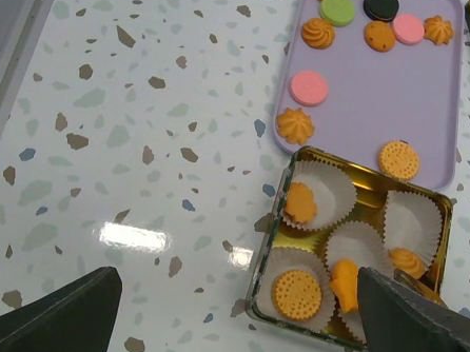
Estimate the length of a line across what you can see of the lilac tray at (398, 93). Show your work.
Real size ≈ 22.3 cm
Opposite edges: (289, 48), (459, 89)
Size in the image = √((459 − 289)² + (89 − 48)²) = 175 px
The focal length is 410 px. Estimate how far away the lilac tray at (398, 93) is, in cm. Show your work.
Depth = focal length × real size / size in the image = 410 × 22.3 / 175 = 52.2 cm
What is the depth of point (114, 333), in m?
0.372
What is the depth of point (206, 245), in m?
0.410
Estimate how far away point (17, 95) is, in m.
0.423
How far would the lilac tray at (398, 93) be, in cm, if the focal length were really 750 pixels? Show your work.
Depth = focal length × real size / size in the image = 750 × 22.3 / 175 = 95.6 cm
